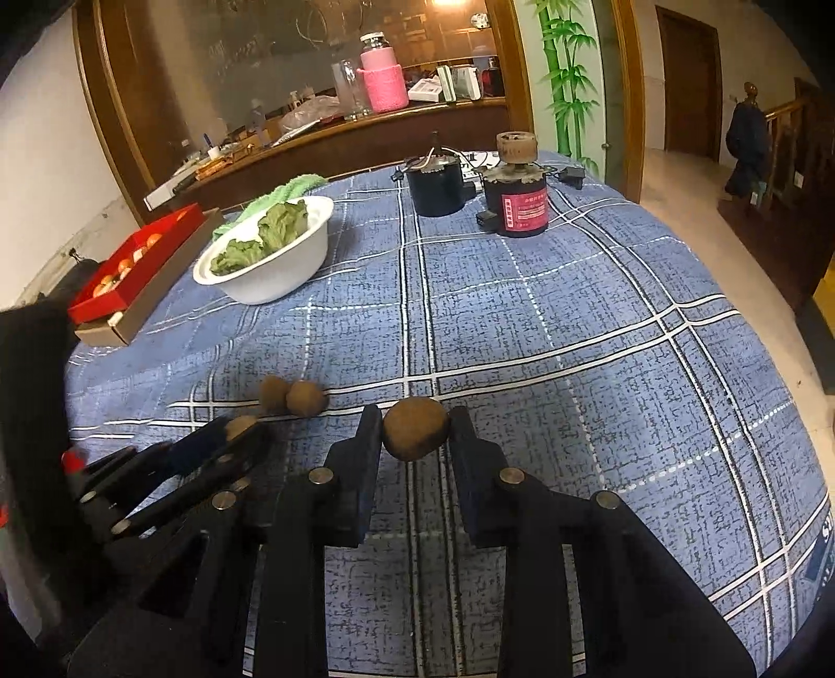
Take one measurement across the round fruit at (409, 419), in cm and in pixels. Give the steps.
Actual size ≈ 2.1 cm
Edges: (398, 402), (430, 451)
Size in the image = sqrt((430 - 398)^2 + (451 - 402)^2) = 59 px
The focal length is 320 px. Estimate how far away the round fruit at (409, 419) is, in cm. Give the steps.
Depth = focal length * actual size / size in the image = 320 * 2.1 / 59 = 11.4 cm
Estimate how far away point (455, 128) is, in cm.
53.5
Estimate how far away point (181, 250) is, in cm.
39.4
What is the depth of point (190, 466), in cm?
13.5
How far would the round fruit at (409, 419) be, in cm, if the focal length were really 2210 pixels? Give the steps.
Depth = focal length * actual size / size in the image = 2210 * 2.1 / 59 = 78.7 cm
